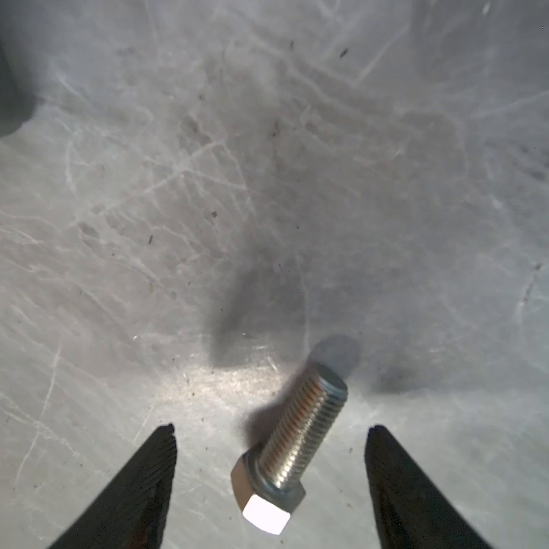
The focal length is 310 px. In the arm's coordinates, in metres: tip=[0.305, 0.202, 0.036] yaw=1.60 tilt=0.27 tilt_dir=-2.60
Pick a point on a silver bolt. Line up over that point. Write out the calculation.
Silver bolt: pixel (297, 438)
Where the gripper would land: (274, 394)
Offset right in the picture ~ 0.009 m
Offset up in the picture ~ -0.005 m
Picture right, in the arm's axes = (cos(yaw), sin(yaw)) = (cos(1.60), sin(1.60)) = (-0.029, 1.000)
Picture up, in the arm's axes = (-sin(yaw), cos(yaw)) = (-1.000, -0.029)
Move = offset right * picture right + offset up * picture up = 0.009 * (-0.029, 1.000) + (-0.005) * (-1.000, -0.029) = (0.005, 0.009) m
New position = tip + move = (0.305, 0.202) + (0.005, 0.009) = (0.310, 0.211) m
Distance to move = sqrt(0.005**2 + 0.009**2) = 0.010 m
Already lined up (within 0.02 m)? 0.010 < 0.02, so yes
